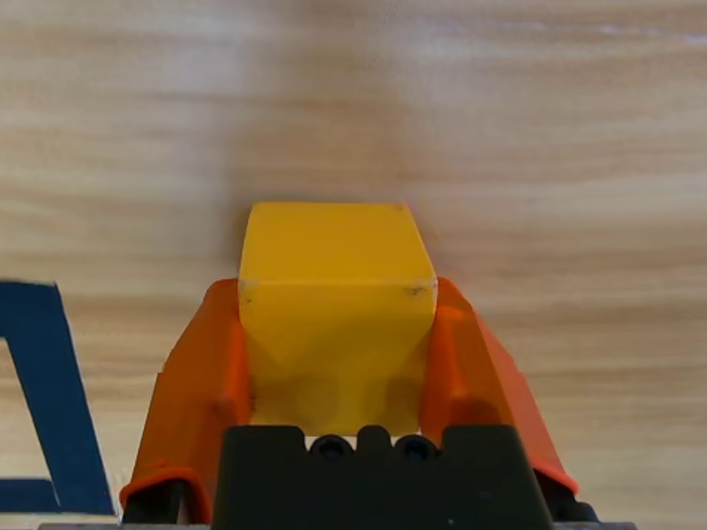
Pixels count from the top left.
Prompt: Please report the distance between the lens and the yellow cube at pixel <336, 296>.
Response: ~11.9 centimeters.

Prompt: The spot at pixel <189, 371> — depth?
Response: ~10.6 centimeters.

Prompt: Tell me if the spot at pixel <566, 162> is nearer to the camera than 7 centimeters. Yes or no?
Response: No.

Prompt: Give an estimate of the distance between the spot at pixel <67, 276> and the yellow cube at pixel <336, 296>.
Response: ~8.4 centimeters.

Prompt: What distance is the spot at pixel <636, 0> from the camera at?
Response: ~13.0 centimeters.

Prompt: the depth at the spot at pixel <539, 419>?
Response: ~10.3 centimeters.

